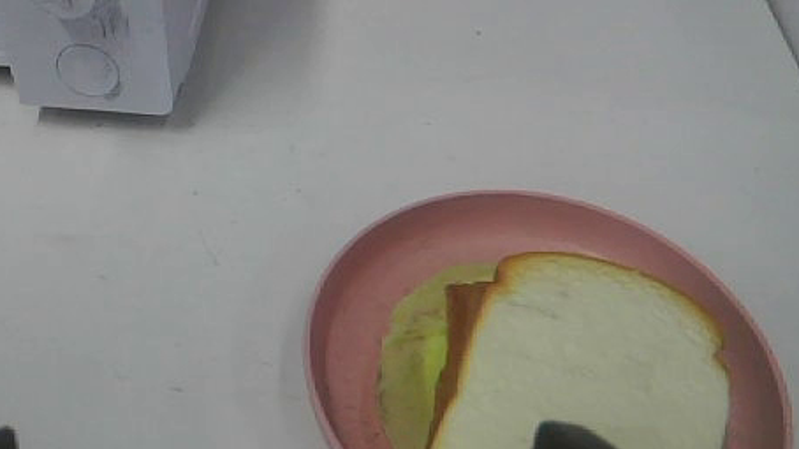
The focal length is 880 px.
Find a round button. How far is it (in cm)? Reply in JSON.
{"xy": [87, 69], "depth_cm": 49.9}
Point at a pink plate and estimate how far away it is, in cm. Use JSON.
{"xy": [396, 254], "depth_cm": 44.9}
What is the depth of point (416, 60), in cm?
58.1
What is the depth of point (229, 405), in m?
0.41
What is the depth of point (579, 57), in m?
0.58
